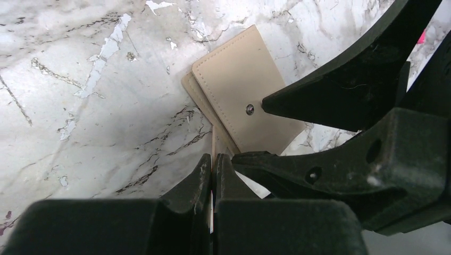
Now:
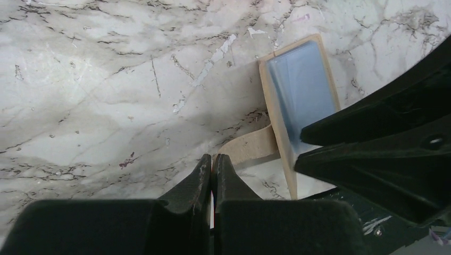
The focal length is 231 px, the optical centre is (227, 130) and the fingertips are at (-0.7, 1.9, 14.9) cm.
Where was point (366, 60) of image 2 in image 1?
[310, 19]
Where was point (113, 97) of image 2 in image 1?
out of view
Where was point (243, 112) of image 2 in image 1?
[167, 115]
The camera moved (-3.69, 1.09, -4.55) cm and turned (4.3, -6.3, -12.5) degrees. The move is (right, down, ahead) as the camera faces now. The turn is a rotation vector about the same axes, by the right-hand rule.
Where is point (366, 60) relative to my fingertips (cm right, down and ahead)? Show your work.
Match in image 1: (310, 19)
Lens distortion: small
Corrected for the turn = (310, 19) rotated by (-4.3, 6.3, 12.5) degrees = (358, 58)
Parallax in x = 358 - 366 = -8 px, too small to triangulate
Depth ≈ 27.9 cm
Right of the camera ≈ 17.0 cm
Down from the camera ≈ -8.5 cm
Offset = (right, down, depth) - fingertips = (17.0, -8.5, 27.9) - (-0.7, 1.9, 14.9) = (17.7, -10.4, 13.0) cm
Between the fingers? no
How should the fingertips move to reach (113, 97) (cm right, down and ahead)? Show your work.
Match in image 1: out of view, so can't triangulate
Depth ≈ 16.6 cm
Right of the camera = (x - centre x) * depth / focal length = (113 - 227) * 16.6 / 231 = -8.2 cm
Down from the camera = (y - centre y) * depth / focal length = (97 - 130) * 16.6 / 231 = -2.4 cm
Offset = (right, down, depth) - fingertips = (-8.2, -2.4, 16.6) - (-0.7, 1.9, 14.9) = (-7.5, -4.3, 1.7) cm
Between the fingers? no
